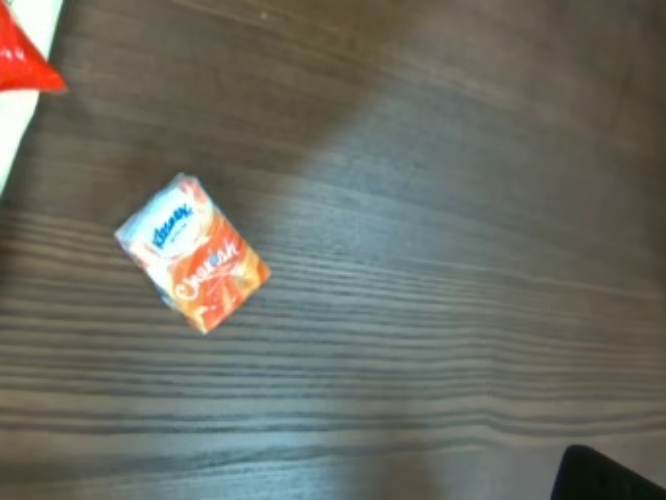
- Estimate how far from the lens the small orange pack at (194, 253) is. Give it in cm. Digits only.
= 32.3
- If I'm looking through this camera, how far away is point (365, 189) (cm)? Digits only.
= 42.1
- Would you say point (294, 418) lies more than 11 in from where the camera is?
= Yep.
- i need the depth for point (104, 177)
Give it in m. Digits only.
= 0.319
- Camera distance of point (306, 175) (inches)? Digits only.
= 15.5
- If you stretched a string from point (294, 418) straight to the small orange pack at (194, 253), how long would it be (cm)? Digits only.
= 15.2
